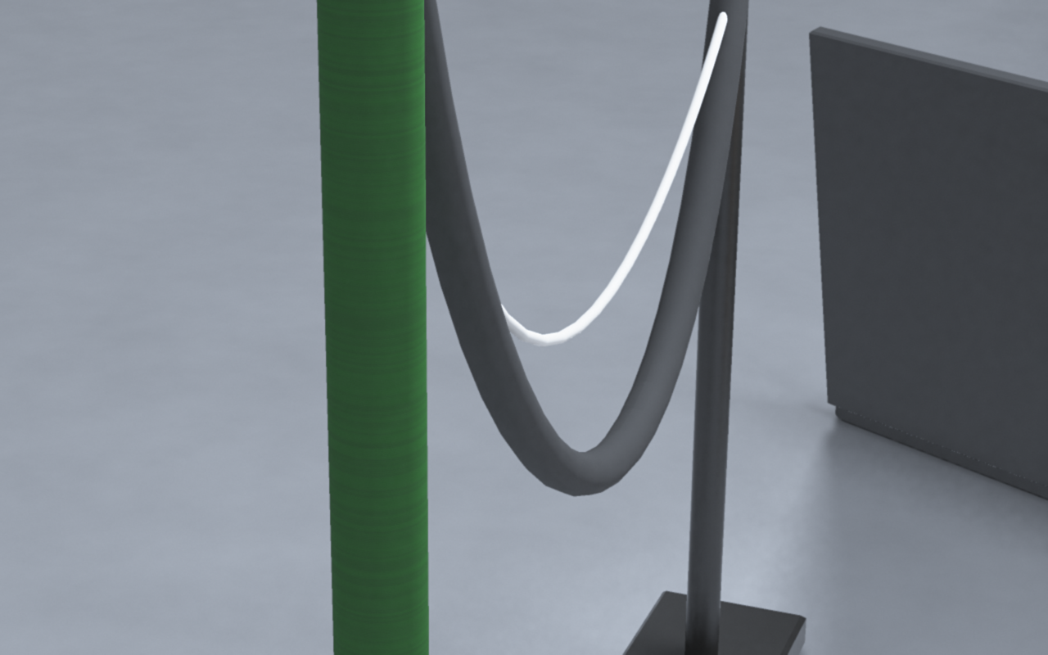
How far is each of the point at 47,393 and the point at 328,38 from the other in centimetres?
69.5

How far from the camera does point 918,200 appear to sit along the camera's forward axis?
1035 mm

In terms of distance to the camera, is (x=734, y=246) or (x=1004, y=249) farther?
(x=1004, y=249)

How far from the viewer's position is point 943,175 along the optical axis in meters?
1.018

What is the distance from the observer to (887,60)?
1014 mm

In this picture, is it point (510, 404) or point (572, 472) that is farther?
point (572, 472)

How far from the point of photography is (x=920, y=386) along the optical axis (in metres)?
1.083

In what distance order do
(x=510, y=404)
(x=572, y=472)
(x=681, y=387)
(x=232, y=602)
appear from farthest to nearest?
(x=681, y=387)
(x=232, y=602)
(x=572, y=472)
(x=510, y=404)

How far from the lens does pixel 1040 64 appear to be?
1.737 meters

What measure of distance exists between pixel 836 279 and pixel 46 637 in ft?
1.334

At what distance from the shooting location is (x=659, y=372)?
766 mm

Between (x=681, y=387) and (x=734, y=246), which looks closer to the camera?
(x=734, y=246)

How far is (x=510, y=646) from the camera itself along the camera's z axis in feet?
3.050

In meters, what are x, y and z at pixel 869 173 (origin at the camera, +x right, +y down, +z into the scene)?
(0.158, -0.070, 1.049)

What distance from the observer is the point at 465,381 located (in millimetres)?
1175

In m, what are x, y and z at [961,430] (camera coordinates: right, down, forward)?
(0.205, 0.048, 1.075)

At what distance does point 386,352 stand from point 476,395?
2.097 ft

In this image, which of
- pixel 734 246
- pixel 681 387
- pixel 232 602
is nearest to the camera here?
pixel 734 246

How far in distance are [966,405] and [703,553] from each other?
0.804 feet

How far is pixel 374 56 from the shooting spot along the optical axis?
0.495m

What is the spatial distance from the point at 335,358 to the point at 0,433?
0.625m

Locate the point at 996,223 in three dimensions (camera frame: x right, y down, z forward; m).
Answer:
(0.207, -0.045, 1.007)

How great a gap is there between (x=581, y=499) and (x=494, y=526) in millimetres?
48
